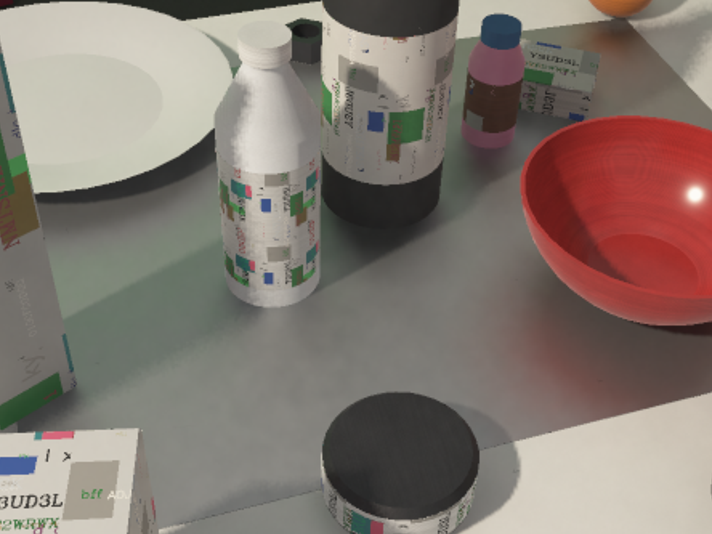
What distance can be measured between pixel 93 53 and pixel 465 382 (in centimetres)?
45.7

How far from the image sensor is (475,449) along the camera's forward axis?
57.1 cm

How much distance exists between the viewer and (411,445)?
571 mm

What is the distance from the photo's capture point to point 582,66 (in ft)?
2.852

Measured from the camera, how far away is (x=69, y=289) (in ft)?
2.303

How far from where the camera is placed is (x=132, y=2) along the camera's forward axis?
98.65 inches

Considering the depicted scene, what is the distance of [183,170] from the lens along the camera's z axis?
79.7 centimetres

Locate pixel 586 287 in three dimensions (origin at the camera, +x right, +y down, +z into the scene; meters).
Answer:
(0.141, 0.013, 0.645)

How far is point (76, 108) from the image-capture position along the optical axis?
84.5cm

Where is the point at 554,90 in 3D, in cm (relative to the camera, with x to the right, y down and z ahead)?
(16.0, -14.3, 84.9)

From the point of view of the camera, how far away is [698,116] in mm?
873

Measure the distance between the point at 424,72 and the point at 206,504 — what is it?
0.296 meters
